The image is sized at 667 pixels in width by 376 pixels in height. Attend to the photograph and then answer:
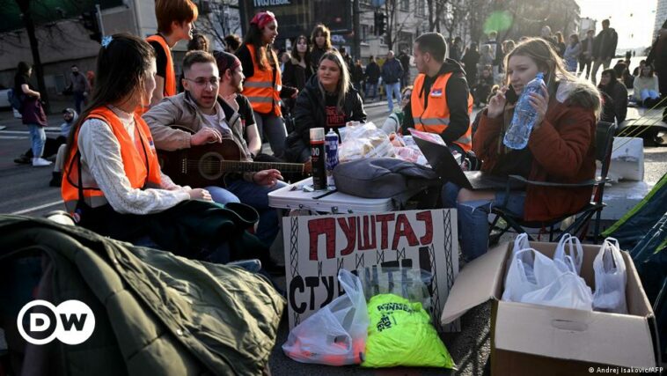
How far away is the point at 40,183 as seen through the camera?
714 centimetres

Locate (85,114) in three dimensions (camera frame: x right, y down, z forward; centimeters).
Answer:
(-112, -33, 212)

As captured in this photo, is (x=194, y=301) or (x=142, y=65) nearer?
(x=194, y=301)

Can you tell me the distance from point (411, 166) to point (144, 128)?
1444 millimetres

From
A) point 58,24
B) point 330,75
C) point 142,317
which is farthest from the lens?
point 58,24

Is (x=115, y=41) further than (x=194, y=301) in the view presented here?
Yes

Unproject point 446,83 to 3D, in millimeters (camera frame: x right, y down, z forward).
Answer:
(958, -887, 3961)

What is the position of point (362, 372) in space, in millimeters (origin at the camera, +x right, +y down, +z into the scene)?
(134, 869, 2197)

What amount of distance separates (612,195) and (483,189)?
177 centimetres

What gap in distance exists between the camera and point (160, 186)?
2.50 m

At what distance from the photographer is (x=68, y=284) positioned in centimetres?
116

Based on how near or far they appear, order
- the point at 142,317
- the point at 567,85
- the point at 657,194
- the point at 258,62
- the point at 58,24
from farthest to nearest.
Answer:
1. the point at 58,24
2. the point at 258,62
3. the point at 657,194
4. the point at 567,85
5. the point at 142,317

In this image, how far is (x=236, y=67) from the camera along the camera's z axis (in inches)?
146

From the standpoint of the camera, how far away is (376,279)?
2.48 metres

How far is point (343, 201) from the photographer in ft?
8.07

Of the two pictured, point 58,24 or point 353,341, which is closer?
point 353,341

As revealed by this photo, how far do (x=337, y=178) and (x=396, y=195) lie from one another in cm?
34

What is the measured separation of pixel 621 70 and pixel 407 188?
45.1ft

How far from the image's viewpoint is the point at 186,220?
2.19 meters

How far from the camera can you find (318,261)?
2496 mm

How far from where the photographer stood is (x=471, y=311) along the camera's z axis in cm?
280

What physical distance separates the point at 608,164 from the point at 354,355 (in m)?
1.91

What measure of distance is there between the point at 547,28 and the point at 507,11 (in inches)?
814
